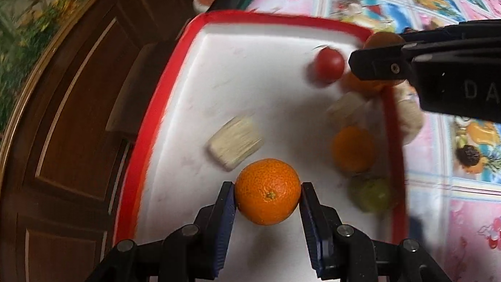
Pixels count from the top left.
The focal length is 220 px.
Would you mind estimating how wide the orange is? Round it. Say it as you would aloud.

three centimetres

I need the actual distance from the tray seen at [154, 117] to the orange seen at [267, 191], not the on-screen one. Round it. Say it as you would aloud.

twelve centimetres

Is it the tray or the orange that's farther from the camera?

the tray

